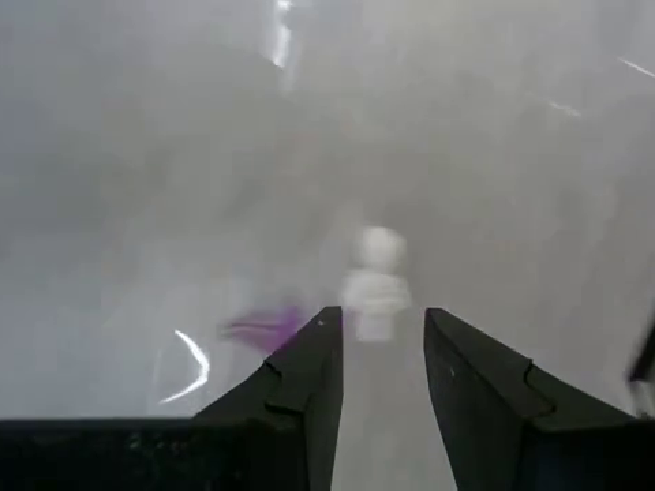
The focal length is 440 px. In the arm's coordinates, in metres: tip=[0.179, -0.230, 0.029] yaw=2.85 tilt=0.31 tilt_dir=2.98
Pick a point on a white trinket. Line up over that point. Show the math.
White trinket: pixel (377, 288)
Where the gripper would land: (342, 276)
Error right in the image ~ 0.012 m
Error up in the image ~ -0.006 m
Image right, in the arm's axes = (cos(yaw), sin(yaw)) = (cos(2.85), sin(2.85)) = (-0.958, 0.287)
Image up, in the arm's axes = (-sin(yaw), cos(yaw)) = (-0.287, -0.958)
Move = error right * image right + error up * image up = 0.012 * (-0.958, 0.287) + (-0.006) * (-0.287, -0.958) = (-0.010, 0.009) m
New position = tip + move = (0.179, -0.230) + (-0.010, 0.009) = (0.169, -0.221) m
Length of the move = sqrt((-0.010)**2 + 0.009**2) = 0.013 m
Lined up already (within 0.02 m)? 0.013 < 0.02, so yes
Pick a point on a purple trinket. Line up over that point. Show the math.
Purple trinket: pixel (265, 328)
Where the gripper would land: (342, 276)
Error right in the image ~ -0.025 m
Error up in the image ~ -0.015 m
Image right, in the arm's axes = (cos(yaw), sin(yaw)) = (cos(2.85), sin(2.85)) = (-0.958, 0.287)
Image up, in the arm's axes = (-sin(yaw), cos(yaw)) = (-0.287, -0.958)
Move = error right * image right + error up * image up = -0.025 * (-0.958, 0.287) + (-0.015) * (-0.287, -0.958) = (0.028, 0.007) m
New position = tip + move = (0.179, -0.230) + (0.028, 0.007) = (0.207, -0.223) m
Length of the move = sqrt(0.028**2 + 0.007**2) = 0.029 m
Lined up already (within 0.02 m)? 0.029 >= 0.02, so no
